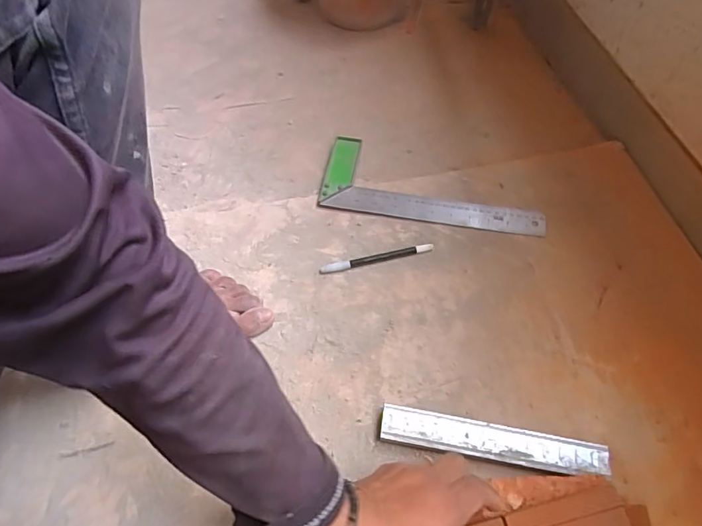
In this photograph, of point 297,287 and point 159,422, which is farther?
point 297,287

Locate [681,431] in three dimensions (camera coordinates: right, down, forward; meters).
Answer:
(0.343, 0.175, 0.459)

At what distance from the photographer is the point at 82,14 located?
261 millimetres

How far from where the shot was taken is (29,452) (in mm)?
485

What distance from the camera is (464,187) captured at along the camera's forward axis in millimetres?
635

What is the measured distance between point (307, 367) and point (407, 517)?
8.91 inches

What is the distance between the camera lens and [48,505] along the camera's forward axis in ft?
1.498

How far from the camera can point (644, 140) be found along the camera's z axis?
0.640 m

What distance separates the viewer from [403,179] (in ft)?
2.128

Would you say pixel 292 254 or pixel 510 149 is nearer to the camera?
pixel 292 254

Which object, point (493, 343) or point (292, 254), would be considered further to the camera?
point (292, 254)

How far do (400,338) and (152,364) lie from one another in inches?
12.61

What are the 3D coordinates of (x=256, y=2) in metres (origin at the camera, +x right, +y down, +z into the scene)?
(-0.183, -0.507, 0.912)

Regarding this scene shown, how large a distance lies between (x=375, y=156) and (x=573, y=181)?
0.281 metres

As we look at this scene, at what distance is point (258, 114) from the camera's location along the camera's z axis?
28.81 inches

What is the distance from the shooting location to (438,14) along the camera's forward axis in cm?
86.1

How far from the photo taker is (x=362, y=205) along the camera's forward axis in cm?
62.3

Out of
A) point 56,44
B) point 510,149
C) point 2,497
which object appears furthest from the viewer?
point 510,149

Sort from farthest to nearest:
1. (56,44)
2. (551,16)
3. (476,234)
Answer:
(551,16), (476,234), (56,44)

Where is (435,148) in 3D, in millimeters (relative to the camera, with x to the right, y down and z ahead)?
(129, -173, 689)

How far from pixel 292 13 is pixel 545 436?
842mm

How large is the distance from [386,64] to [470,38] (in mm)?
174

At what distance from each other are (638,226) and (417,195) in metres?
0.296
